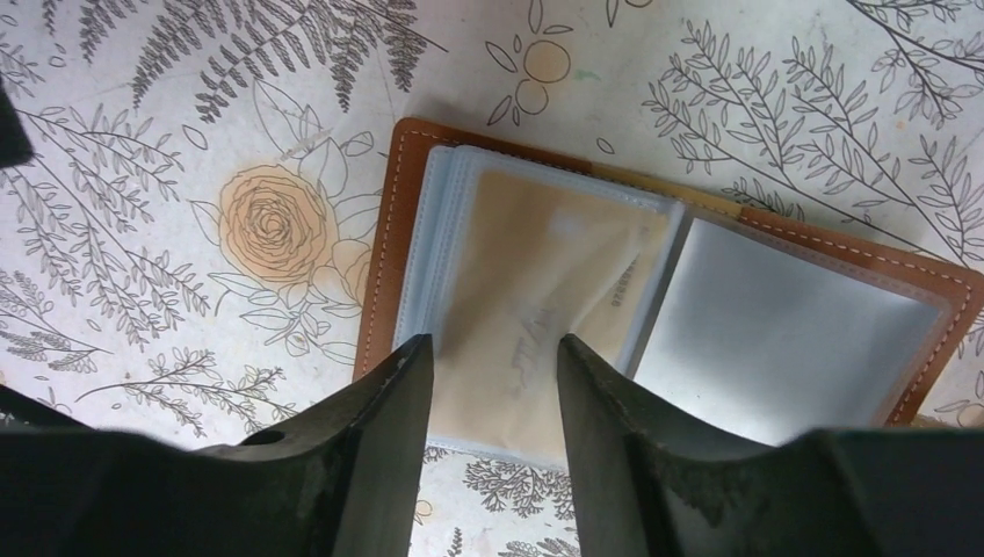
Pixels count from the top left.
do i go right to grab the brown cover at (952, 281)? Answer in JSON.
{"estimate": true}
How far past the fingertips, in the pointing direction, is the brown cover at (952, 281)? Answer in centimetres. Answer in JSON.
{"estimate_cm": 1.0}
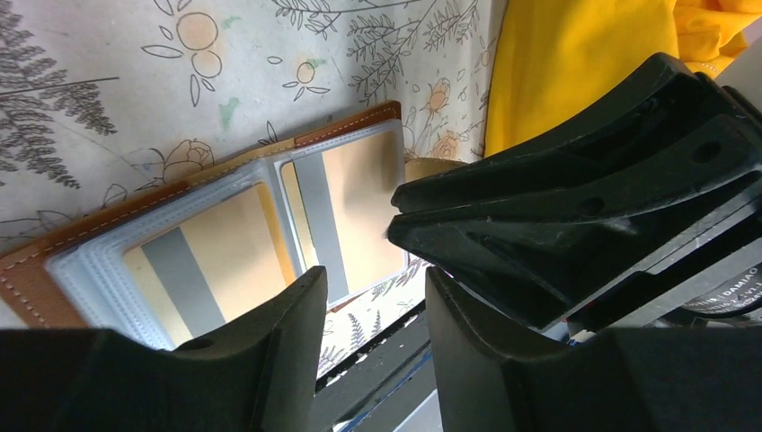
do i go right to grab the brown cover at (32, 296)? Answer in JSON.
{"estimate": false}
